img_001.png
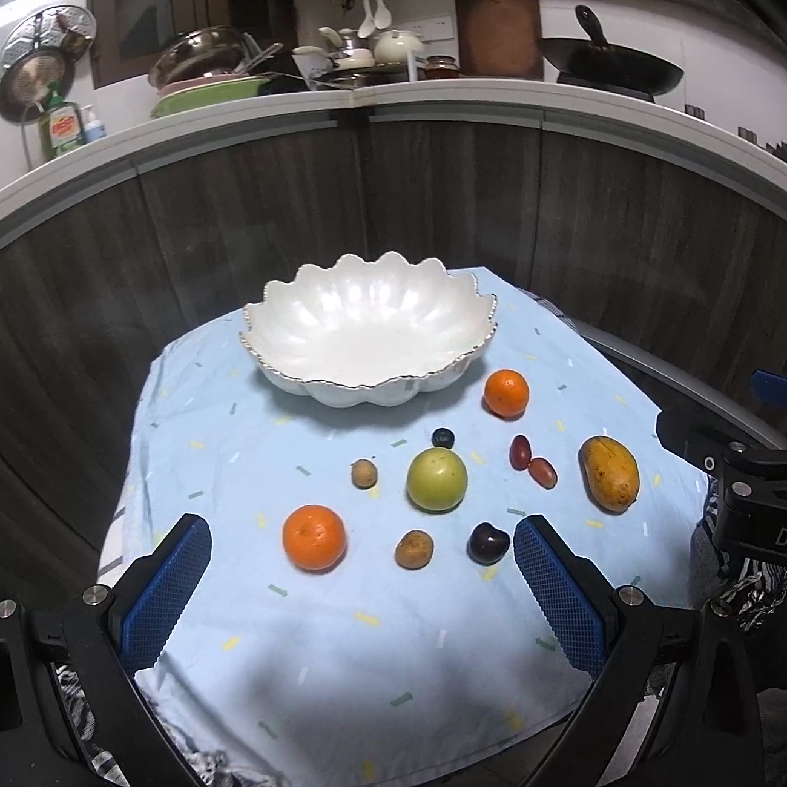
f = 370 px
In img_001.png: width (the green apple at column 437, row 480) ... 4 cm
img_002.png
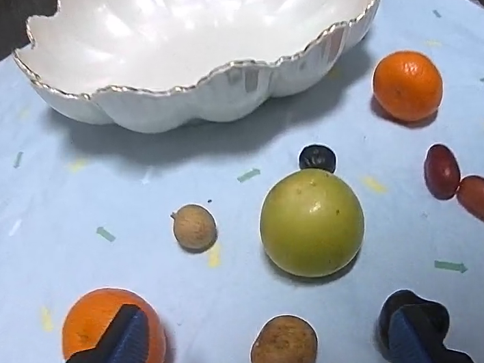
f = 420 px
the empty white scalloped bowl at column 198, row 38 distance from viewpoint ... 35 cm
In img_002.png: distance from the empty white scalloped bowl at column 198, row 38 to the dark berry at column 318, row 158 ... 19 cm
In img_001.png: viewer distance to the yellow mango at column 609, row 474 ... 25 cm
